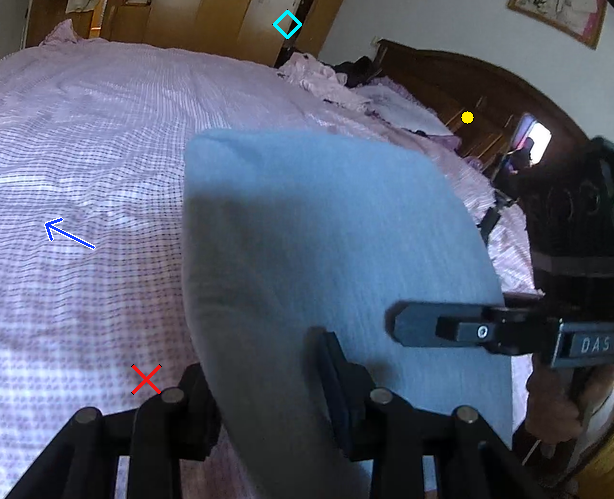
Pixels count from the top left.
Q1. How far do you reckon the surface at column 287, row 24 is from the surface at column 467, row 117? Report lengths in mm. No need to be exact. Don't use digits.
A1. one thousand eight hundred thirty-five millimetres

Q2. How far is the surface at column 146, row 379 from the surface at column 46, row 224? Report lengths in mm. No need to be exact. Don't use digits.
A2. one hundred seventy-eight millimetres

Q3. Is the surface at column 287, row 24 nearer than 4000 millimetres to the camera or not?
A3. yes

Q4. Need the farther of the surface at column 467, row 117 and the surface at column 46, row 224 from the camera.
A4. the surface at column 467, row 117

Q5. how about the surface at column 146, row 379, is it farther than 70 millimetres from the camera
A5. yes

